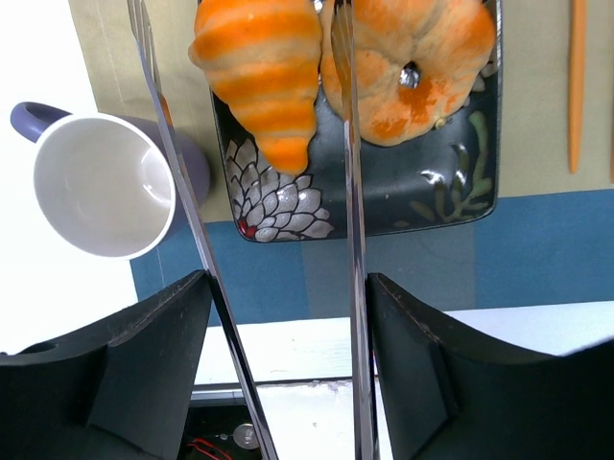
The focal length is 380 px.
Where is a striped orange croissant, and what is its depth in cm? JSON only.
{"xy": [261, 72], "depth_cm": 21.4}
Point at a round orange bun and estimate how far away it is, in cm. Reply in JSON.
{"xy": [422, 57], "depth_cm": 23.5}
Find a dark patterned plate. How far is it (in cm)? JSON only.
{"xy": [384, 192], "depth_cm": 28.0}
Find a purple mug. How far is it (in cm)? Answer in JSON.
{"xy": [96, 182], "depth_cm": 24.3}
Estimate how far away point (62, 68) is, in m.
0.281
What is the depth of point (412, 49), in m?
0.226
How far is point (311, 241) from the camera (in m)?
0.305
